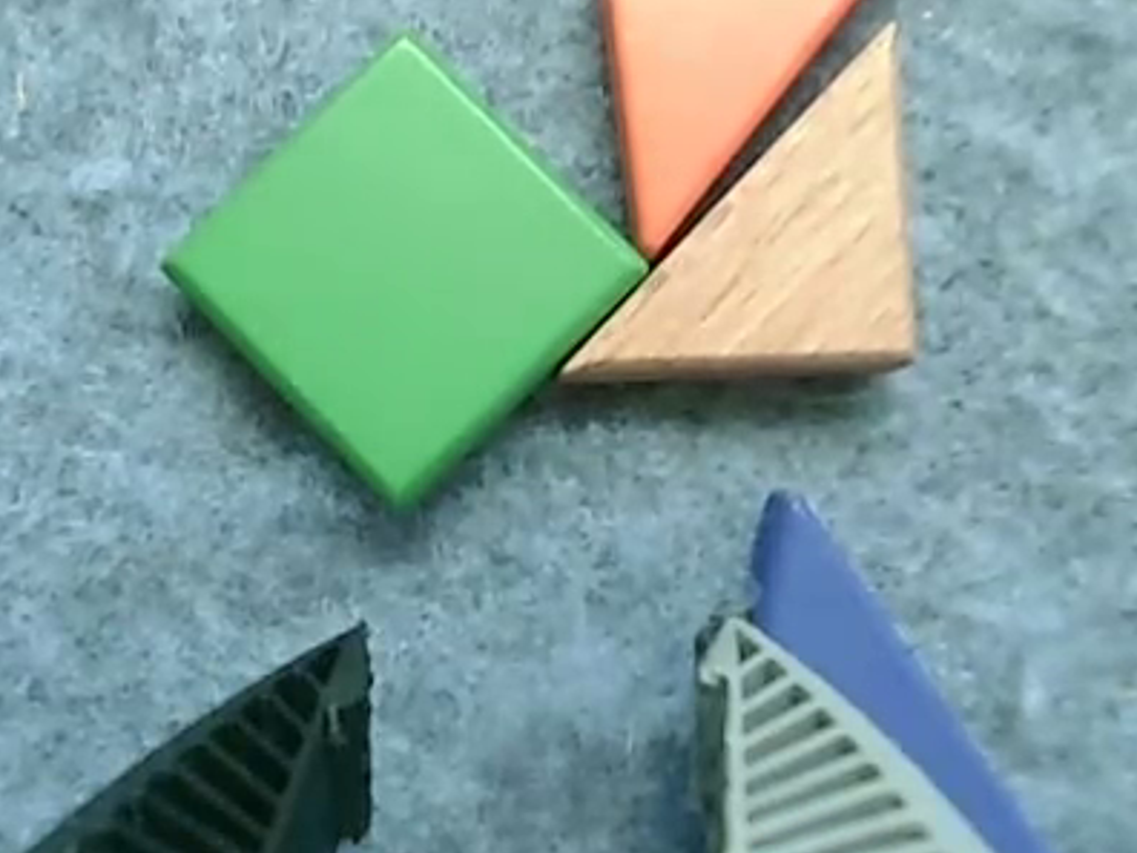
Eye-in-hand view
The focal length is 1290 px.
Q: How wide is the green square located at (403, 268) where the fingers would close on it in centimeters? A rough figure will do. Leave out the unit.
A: 3
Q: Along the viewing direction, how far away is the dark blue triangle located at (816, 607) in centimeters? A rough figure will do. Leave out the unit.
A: 12
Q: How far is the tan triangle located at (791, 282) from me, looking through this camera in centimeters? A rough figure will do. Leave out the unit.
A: 13
